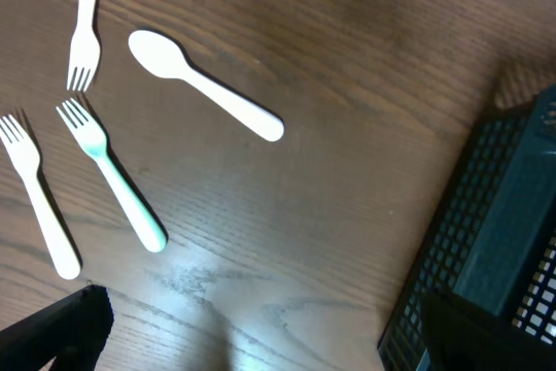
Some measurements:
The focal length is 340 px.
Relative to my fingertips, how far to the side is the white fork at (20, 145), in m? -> 0.227 m to the left
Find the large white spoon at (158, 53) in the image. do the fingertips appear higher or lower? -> lower
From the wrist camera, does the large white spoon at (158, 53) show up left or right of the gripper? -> left
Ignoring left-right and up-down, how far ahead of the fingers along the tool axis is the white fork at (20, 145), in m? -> 0.225 m
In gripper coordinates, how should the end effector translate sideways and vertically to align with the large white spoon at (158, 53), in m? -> 0.094 m to the left, 0.047 m up
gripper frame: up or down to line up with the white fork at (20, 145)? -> down
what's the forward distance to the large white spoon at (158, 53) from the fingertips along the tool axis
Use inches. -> 10.1 in
